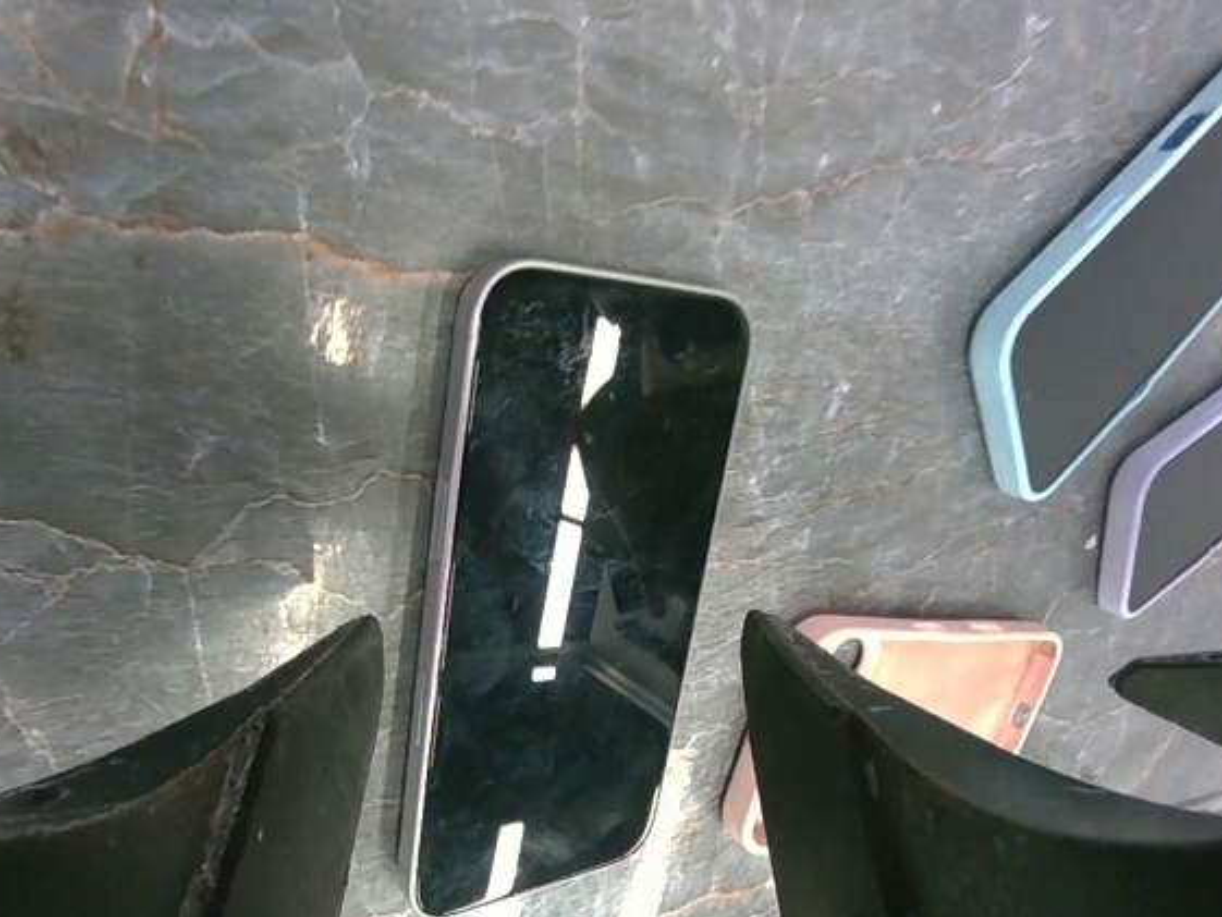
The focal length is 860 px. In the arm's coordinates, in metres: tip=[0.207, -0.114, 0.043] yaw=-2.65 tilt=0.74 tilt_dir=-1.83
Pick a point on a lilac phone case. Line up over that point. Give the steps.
Lilac phone case: pixel (1135, 478)
Where the gripper would land: (483, 574)
Offset right in the picture ~ 0.265 m
Offset up in the picture ~ -0.025 m, after correcting for the viewing angle (in raw pixels, the point is above the landing spot)
Picture right, in the arm's axes = (cos(yaw), sin(yaw)) = (cos(-2.65), sin(-2.65)) = (-0.882, -0.472)
Picture up, in the arm's axes = (-sin(yaw), cos(yaw)) = (0.472, -0.882)
Move = offset right * picture right + offset up * picture up = 0.265 * (-0.882, -0.472) + (-0.025) * (0.472, -0.882) = (-0.246, -0.103) m
Goal = tip + move = (0.207, -0.114) + (-0.246, -0.103) = (-0.039, -0.217) m
Distance to move = sqrt((-0.246)**2 + (-0.103)**2) = 0.267 m
Lined up before moving (within 0.02 m)? 0.267 >= 0.02, so no
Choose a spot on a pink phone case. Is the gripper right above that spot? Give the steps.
Pink phone case: pixel (981, 674)
Where the gripper would land: (483, 574)
Offset right in the picture ~ 0.201 m
Offset up in the picture ~ -0.092 m
Picture right, in the arm's axes = (cos(yaw), sin(yaw)) = (cos(-2.65), sin(-2.65)) = (-0.882, -0.472)
Picture up, in the arm's axes = (-sin(yaw), cos(yaw)) = (0.472, -0.882)
Move = offset right * picture right + offset up * picture up = 0.201 * (-0.882, -0.472) + (-0.092) * (0.472, -0.882) = (-0.221, -0.014) m
Goal = tip + move = (0.207, -0.114) + (-0.221, -0.014) = (-0.014, -0.128) m
Distance to move = sqrt((-0.221)**2 + (-0.014)**2) = 0.221 m
Lined up (within 0.02 m)? 0.221 >= 0.02, so no
